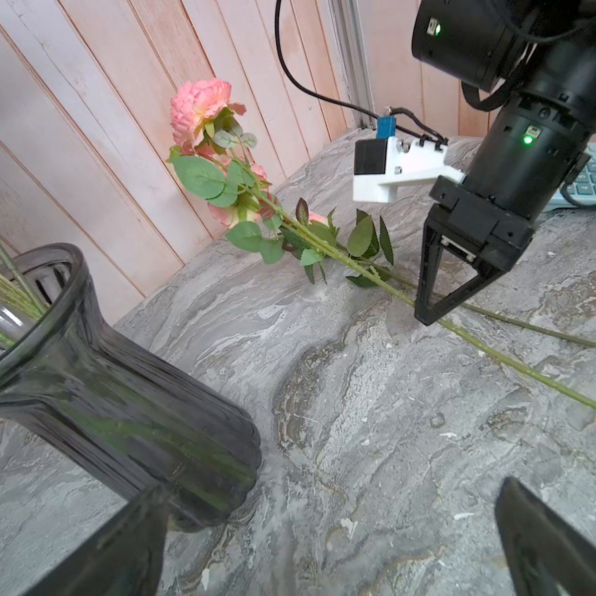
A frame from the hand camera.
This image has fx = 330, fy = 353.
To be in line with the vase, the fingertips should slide 4.5 in to the left.
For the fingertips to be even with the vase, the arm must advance 3.4 in.
